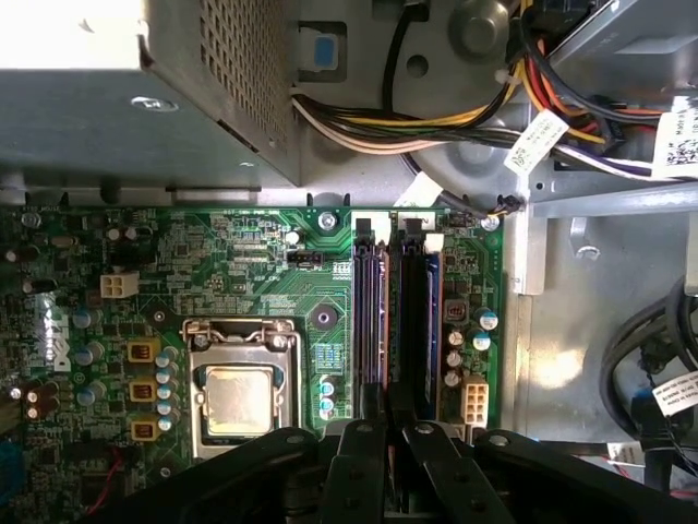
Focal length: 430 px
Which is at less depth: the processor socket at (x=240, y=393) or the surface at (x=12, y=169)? the surface at (x=12, y=169)
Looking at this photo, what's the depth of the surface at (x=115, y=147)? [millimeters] 98 mm
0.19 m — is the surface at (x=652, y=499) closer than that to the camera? yes
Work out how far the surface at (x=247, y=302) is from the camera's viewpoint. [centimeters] 19.4 cm
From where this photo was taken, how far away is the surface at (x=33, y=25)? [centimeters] 4.8 cm
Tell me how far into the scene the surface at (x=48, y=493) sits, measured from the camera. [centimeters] 20.3 cm
